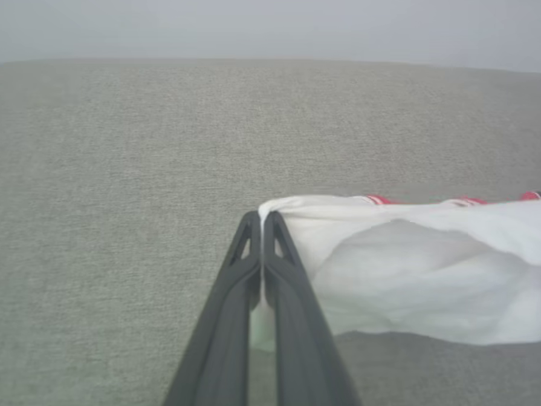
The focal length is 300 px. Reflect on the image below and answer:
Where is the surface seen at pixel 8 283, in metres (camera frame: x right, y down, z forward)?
(-0.148, 0.045, 0.163)

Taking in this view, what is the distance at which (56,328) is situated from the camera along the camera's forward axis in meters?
0.151

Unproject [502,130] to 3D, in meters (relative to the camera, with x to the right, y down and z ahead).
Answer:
(0.232, -0.073, 0.288)

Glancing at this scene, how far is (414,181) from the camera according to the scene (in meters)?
0.232

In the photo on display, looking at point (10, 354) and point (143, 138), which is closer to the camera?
point (10, 354)

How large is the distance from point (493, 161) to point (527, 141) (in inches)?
2.52

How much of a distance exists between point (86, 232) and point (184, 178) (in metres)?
0.071

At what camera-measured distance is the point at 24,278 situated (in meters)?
0.165

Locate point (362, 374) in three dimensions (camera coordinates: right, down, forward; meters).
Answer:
(0.047, 0.089, 0.152)

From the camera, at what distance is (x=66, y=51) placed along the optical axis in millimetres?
465

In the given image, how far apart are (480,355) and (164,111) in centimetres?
29.3

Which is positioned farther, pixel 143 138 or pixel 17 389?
pixel 143 138

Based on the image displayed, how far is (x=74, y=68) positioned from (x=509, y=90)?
0.512m

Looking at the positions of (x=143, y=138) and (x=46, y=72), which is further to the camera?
(x=46, y=72)

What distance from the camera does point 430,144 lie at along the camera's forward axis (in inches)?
10.32

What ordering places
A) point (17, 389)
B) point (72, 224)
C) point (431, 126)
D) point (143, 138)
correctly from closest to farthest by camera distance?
point (17, 389)
point (72, 224)
point (143, 138)
point (431, 126)

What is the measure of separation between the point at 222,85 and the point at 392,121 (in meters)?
0.174

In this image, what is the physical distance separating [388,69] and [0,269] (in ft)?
1.358

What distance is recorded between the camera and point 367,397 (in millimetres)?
147

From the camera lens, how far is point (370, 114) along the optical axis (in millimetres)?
285

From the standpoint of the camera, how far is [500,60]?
0.569 metres

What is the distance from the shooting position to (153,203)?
0.661 ft

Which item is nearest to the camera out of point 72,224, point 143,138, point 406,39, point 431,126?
point 72,224
